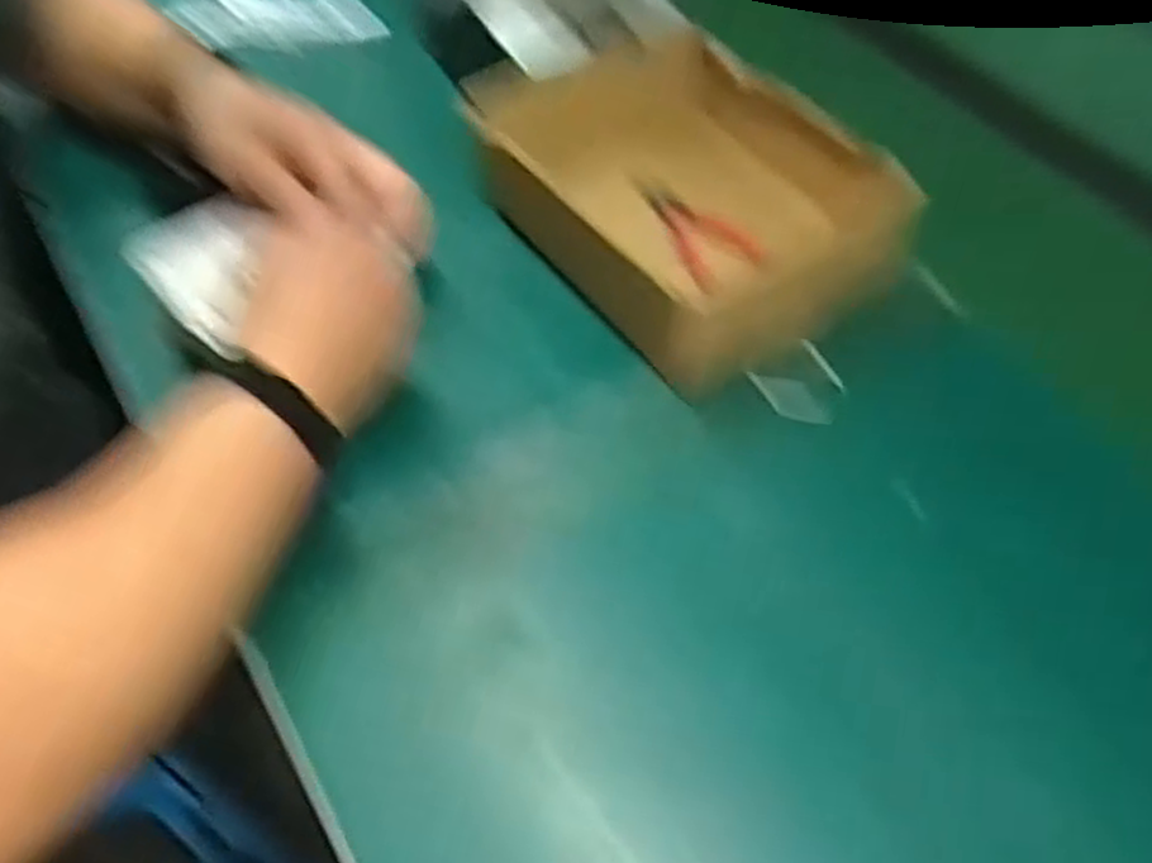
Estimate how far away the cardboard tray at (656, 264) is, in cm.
61.9
